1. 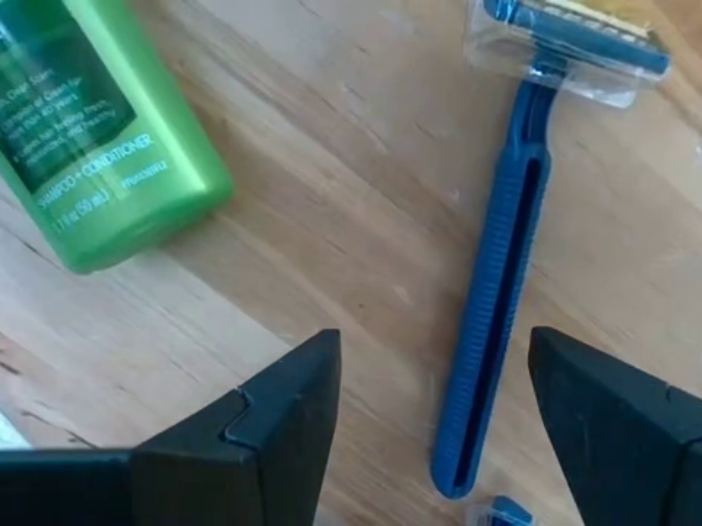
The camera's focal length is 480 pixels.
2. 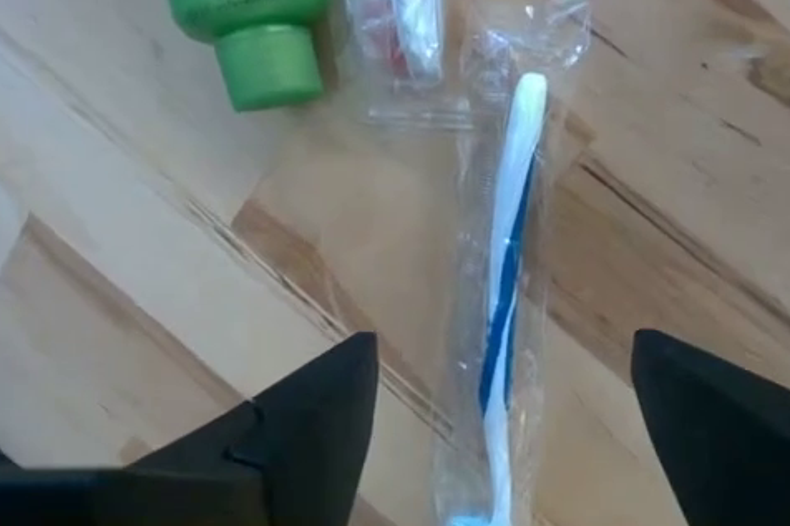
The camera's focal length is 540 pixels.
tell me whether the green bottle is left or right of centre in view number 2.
left
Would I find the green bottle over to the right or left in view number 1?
left
